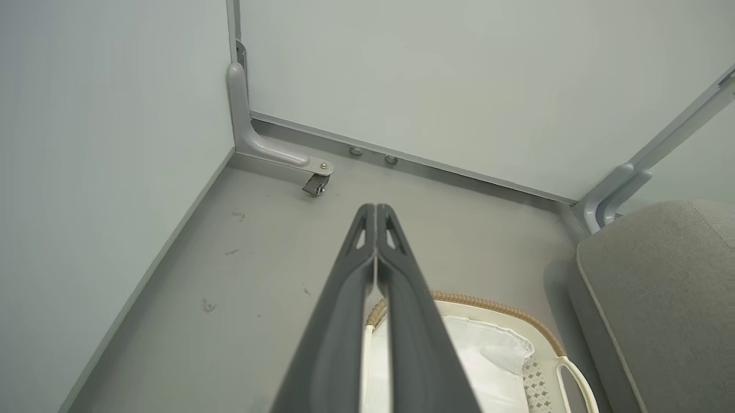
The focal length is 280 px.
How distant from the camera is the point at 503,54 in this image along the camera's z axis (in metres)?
0.54

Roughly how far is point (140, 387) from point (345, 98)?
0.61 metres

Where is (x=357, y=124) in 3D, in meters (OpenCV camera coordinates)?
(-0.027, -0.172, 0.678)

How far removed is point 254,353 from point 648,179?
39.29 inches

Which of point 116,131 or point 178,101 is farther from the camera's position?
point 178,101

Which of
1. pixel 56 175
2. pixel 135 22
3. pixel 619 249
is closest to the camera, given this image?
pixel 56 175

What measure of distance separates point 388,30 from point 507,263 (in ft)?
1.91

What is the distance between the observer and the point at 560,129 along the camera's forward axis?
2.119ft

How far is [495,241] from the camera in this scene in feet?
2.35

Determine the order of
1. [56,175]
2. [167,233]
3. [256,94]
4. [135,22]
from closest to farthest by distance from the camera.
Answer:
[56,175] < [135,22] < [167,233] < [256,94]

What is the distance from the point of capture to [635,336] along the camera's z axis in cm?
43.5

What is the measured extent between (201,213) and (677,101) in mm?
1026

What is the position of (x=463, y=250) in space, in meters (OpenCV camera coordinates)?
(0.225, 0.130, 0.669)

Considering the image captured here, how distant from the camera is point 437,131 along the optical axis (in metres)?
0.68

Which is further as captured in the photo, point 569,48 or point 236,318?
point 569,48

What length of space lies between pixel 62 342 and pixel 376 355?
35.1 cm

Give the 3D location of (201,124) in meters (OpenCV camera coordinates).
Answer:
(-0.257, -0.109, 0.426)

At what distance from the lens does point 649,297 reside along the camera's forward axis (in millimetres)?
431

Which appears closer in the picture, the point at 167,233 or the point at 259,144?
the point at 167,233

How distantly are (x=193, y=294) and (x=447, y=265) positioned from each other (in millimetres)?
495

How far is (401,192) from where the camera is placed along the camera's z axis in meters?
0.74

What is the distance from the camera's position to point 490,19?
49.8 cm

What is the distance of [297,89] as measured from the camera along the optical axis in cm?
62.2
